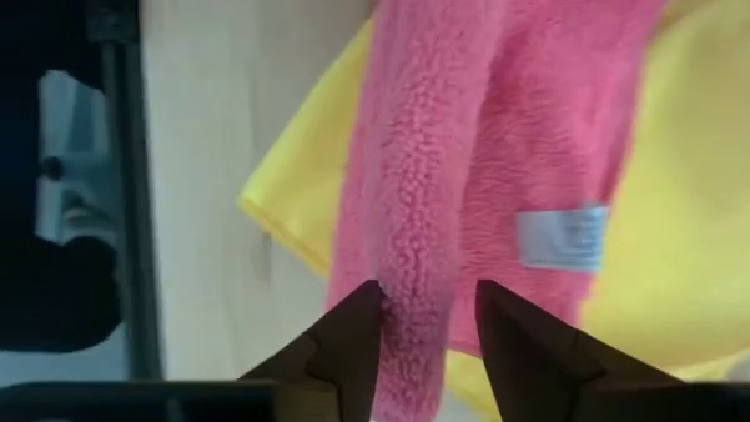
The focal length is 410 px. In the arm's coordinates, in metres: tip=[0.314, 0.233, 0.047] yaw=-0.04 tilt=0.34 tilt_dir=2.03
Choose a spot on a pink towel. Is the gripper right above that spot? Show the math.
Pink towel: at (522, 65)
Going straight down, the gripper lands at: (435, 296)
Offset right in the picture ≈ 0.024 m
Offset up in the picture ≈ 0.069 m
Picture right, in the arm's axes = (cos(yaw), sin(yaw)) = (cos(-0.04), sin(-0.04)) = (0.999, -0.040)
Picture up, in the arm's axes = (-sin(yaw), cos(yaw)) = (0.040, 0.999)
Move = offset right × picture right + offset up × picture up = 0.024 × (0.999, -0.040) + 0.069 × (0.040, 0.999) = (0.027, 0.068) m
Goal = tip + move = (0.314, 0.233) + (0.027, 0.068) = (0.341, 0.301) m
Distance to move = √(0.027² + 0.068²) = 0.073 m
Lined up (within 0.02 m)? 0.073 ≥ 0.02, so no
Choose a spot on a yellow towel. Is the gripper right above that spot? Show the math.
Yellow towel: at (694, 300)
Going straight down, the gripper lands at: (435, 296)
Offset right in the picture ≈ 0.089 m
Offset up in the picture ≈ -0.008 m
Picture right, in the arm's axes = (cos(yaw), sin(yaw)) = (cos(-0.04), sin(-0.04)) = (0.999, -0.040)
Picture up, in the arm's axes = (-sin(yaw), cos(yaw)) = (0.040, 0.999)
Move = offset right × picture right + offset up × picture up = 0.089 × (0.999, -0.040) + (-0.008) × (0.040, 0.999) = (0.089, -0.012) m
Goal = tip + move = (0.314, 0.233) + (0.089, -0.012) = (0.403, 0.221) m
Distance to move = √(0.089² + (-0.012)²) = 0.090 m
Lined up (within 0.02 m)? 0.090 ≥ 0.02, so no
